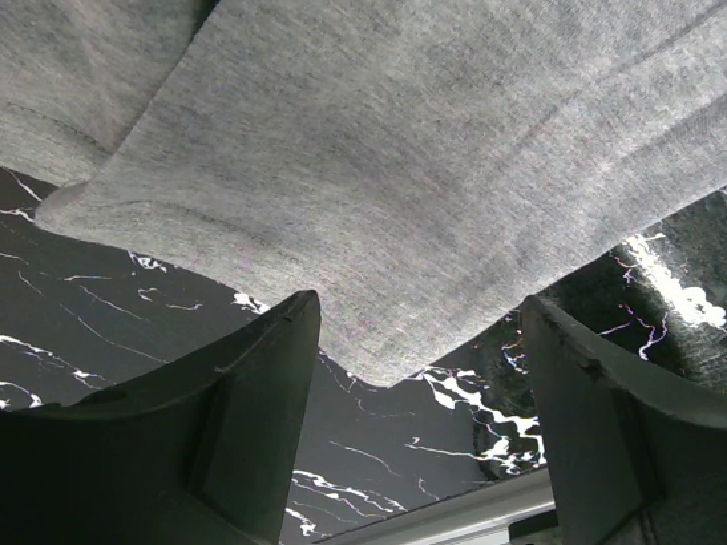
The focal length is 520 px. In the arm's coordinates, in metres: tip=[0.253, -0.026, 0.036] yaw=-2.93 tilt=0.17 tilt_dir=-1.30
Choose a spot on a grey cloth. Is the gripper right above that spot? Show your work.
Grey cloth: at (420, 114)
Where the gripper would land: (422, 244)
Error right in the picture ≈ -0.001 m
Error up in the picture ≈ 0.049 m
Picture right, in the arm's axes = (cos(yaw), sin(yaw)) = (cos(-2.93), sin(-2.93)) = (-0.978, -0.210)
Picture up, in the arm's axes = (-sin(yaw), cos(yaw)) = (0.210, -0.978)
Move = error right × picture right + error up × picture up = -0.001 × (-0.978, -0.210) + 0.049 × (0.210, -0.978) = (0.011, -0.048) m
Target = tip + move = (0.253, -0.026) + (0.011, -0.048) = (0.264, -0.074) m
Distance to move = √(0.011² + (-0.048)²) = 0.049 m
Lined up (within 0.02 m)? 0.049 ≥ 0.02, so no
